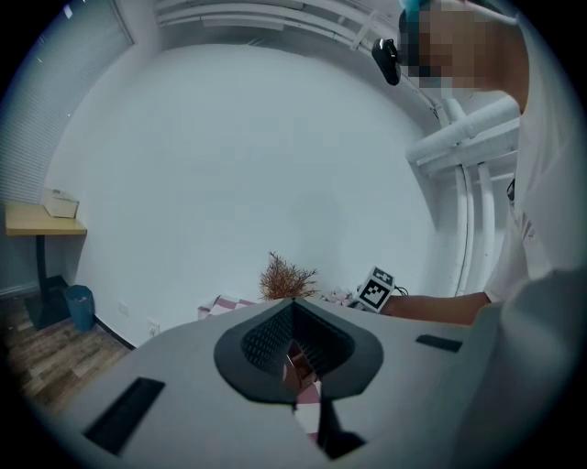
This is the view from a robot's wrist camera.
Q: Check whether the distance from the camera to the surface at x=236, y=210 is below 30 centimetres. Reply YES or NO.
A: NO
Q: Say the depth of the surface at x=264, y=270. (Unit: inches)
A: about 24.0 inches
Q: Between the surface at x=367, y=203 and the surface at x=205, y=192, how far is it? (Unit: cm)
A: about 84.3 centimetres
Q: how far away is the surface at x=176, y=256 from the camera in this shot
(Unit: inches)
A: about 21.0 inches
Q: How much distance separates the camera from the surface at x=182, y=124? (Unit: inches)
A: about 20.7 inches
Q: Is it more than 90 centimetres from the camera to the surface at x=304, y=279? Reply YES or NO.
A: NO
